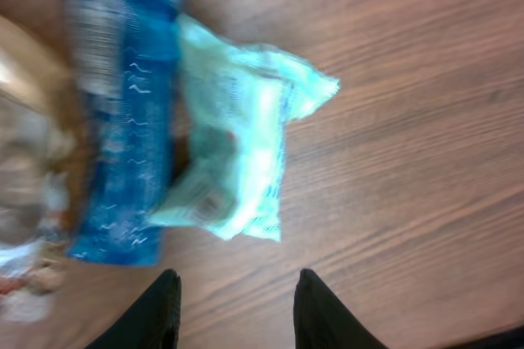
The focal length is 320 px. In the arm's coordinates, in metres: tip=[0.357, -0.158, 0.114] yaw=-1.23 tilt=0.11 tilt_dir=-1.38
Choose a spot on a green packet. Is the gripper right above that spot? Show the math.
Green packet: pixel (254, 88)
Spot straight below the gripper: (216, 171)
Offset right in the image ~ 0.018 m
Offset up in the image ~ 0.042 m
Image right, in the arm's axes = (cos(yaw), sin(yaw)) = (cos(-1.23), sin(-1.23)) = (0.334, -0.942)
Image up, in the arm's axes = (-sin(yaw), cos(yaw)) = (0.942, 0.334)
Move = offset right * image right + offset up * image up = 0.018 * (0.334, -0.942) + 0.042 * (0.942, 0.334) = (0.046, -0.003) m
Target = tip + move = (0.357, -0.158) + (0.046, -0.003) = (0.403, -0.161) m
Distance to move = sqrt(0.046**2 + (-0.003)**2) = 0.046 m
Lined up (within 0.02 m)? 0.046 >= 0.02, so no
